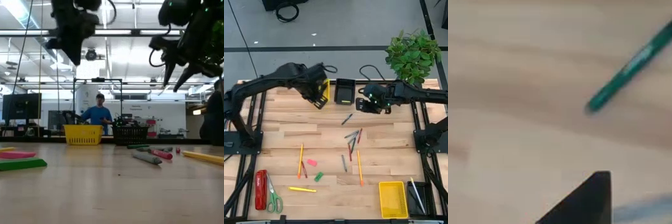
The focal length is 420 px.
> Quick one: the green crayon at pixel (640, 64) nearer the lens than the spot at (521, 218)?
Yes
> what's the real distance the spot at (638, 219) to the green crayon at pixel (640, 64)
In inches, please.
4.0 inches
> How far away does the spot at (618, 184) sit from the point where this was shot? In inches, please.
11.0 inches
